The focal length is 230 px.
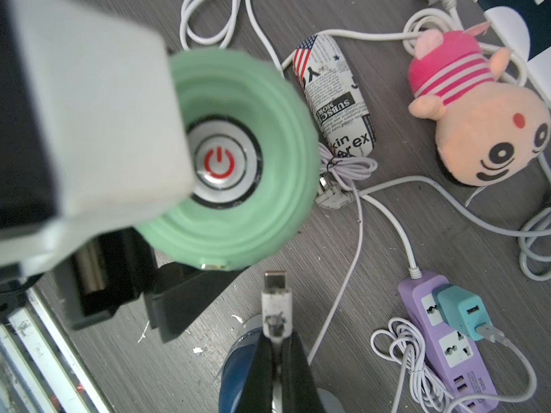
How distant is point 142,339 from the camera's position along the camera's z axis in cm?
28.6

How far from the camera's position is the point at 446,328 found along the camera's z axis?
10.36 inches

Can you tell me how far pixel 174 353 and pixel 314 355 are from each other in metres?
0.172

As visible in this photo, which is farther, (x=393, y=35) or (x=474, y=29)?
(x=393, y=35)

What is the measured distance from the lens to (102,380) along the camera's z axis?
0.282 meters

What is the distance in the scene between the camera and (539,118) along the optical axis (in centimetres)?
21.9

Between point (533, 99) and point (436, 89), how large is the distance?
84mm

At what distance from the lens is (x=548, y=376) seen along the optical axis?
0.944ft

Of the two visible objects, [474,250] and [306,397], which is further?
[474,250]

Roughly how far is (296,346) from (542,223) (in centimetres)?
40.9

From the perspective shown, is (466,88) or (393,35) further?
(393,35)

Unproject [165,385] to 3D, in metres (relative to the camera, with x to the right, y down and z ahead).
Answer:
(-0.132, 0.202, 0.282)

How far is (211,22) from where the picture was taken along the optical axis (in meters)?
0.314

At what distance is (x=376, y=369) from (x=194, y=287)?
0.288 meters

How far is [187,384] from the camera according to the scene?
28.2 centimetres

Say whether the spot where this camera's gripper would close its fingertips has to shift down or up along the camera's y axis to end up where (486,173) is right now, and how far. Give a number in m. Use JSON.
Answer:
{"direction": "up", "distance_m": 0.084}

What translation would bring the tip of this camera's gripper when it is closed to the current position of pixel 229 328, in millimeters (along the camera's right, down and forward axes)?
(-61, 90, 193)

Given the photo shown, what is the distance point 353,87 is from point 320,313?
0.258 m

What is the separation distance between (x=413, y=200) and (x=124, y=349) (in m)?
0.403

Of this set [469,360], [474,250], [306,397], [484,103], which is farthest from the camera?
[474,250]

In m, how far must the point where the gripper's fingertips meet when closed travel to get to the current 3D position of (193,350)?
0.245

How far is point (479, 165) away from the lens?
0.240 metres

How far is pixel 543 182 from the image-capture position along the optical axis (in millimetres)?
306

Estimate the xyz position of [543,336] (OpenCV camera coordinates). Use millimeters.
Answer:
(354, 159, 291)

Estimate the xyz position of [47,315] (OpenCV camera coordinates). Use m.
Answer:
(-0.273, 0.123, 0.285)

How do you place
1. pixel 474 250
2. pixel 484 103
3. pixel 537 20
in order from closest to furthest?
1. pixel 484 103
2. pixel 474 250
3. pixel 537 20

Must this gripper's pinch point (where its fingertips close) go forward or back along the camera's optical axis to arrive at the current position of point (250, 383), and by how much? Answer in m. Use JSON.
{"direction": "back", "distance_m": 0.025}
